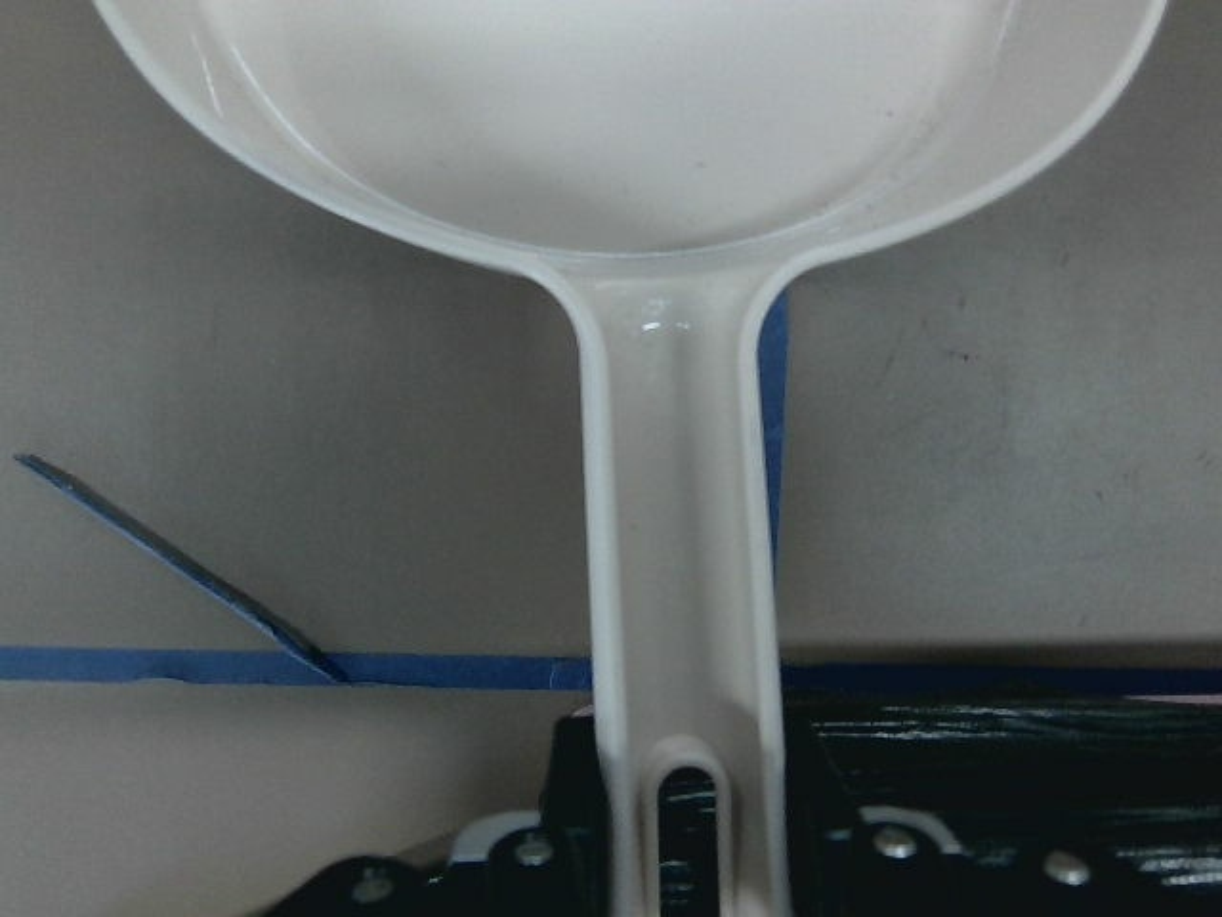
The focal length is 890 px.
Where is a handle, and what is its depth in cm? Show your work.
Position in the image: (676, 501)
Endpoints: (592, 599), (771, 594)
Size in the image = √((771 − 592)² + (599 − 594)²) = 179 px
Actual size ≈ 2.9 cm
Distance = focal length × actual size ÷ size in the image = 890 × 2.9 ÷ 179 = 14.4 cm
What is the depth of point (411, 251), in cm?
24.2
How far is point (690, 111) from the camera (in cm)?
20.8
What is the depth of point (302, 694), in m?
0.251
